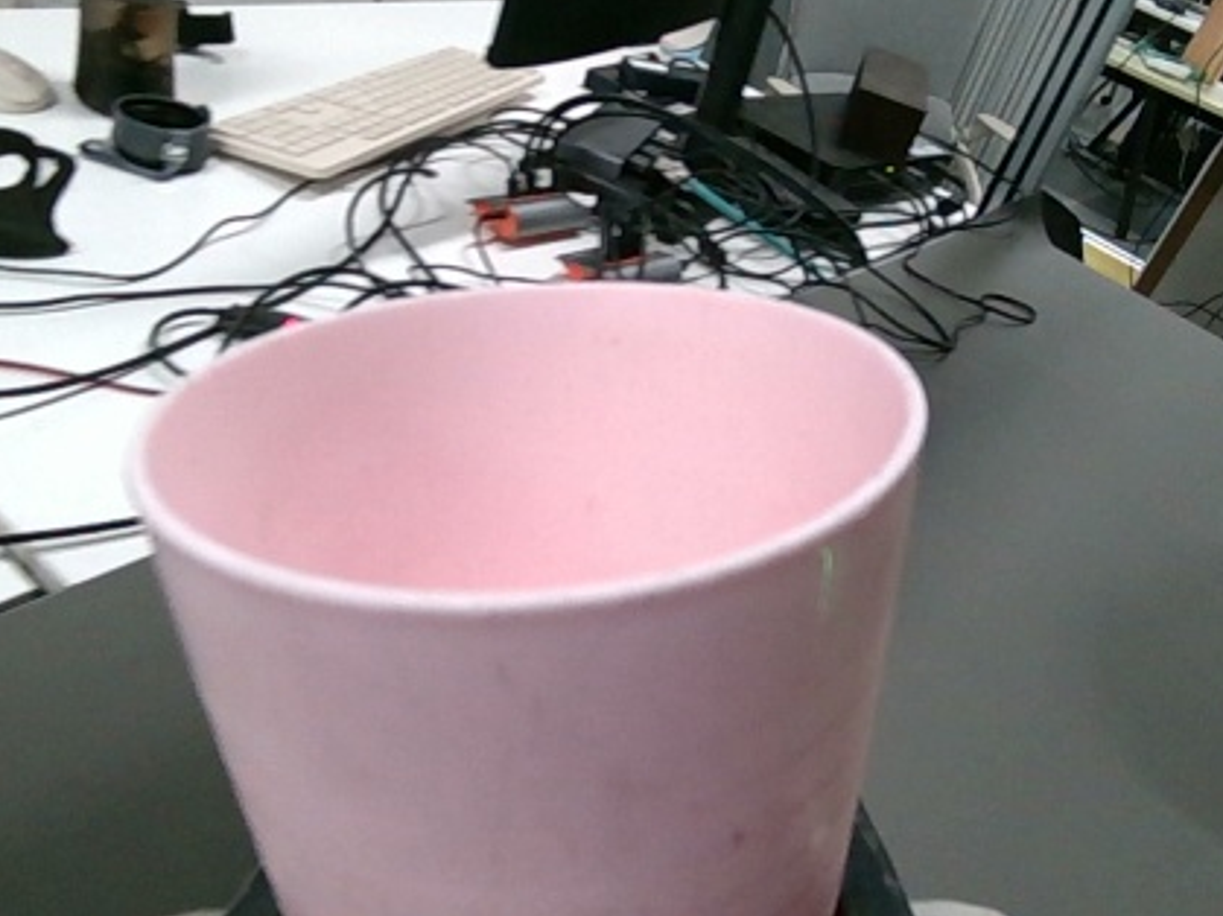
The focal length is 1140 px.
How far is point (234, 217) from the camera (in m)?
0.860
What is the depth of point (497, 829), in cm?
8.4
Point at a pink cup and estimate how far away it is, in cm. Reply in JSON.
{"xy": [529, 561], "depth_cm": 14.4}
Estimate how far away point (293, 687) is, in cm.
8.0
